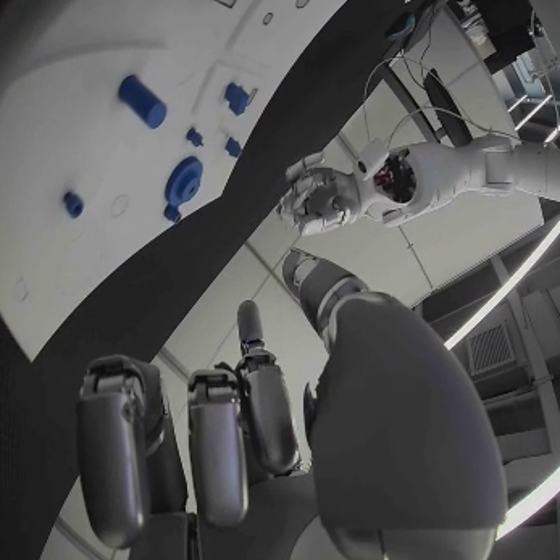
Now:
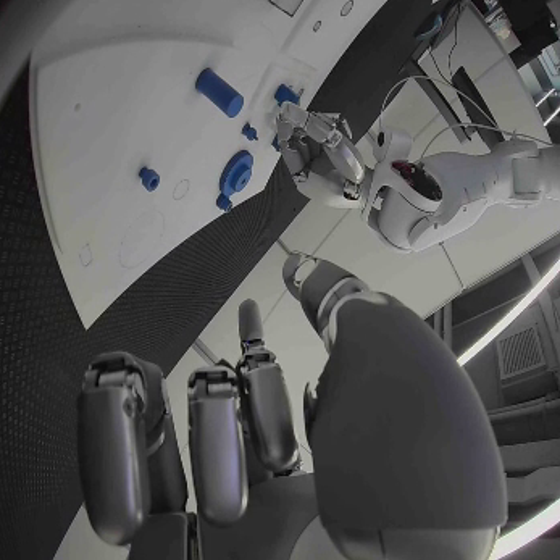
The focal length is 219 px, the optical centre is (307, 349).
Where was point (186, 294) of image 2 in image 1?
[141, 309]
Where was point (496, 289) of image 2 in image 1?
[465, 289]
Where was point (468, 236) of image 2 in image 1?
[437, 238]
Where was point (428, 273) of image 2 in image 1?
[397, 275]
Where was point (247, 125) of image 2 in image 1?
[192, 130]
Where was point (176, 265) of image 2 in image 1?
[125, 282]
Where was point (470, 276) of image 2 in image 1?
[439, 278]
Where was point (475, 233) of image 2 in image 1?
[444, 235]
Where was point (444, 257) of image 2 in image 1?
[414, 259]
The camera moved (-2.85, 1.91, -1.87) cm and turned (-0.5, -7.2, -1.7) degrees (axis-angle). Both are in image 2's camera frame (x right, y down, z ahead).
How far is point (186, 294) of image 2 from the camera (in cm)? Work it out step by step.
Same point in image 1: (141, 309)
Lens distortion: too large to triangulate
Depth by eye ~ 45.5 cm
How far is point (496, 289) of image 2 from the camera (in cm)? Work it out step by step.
Same point in image 1: (465, 289)
Lens distortion: too large to triangulate
Depth by eye ~ 224.3 cm
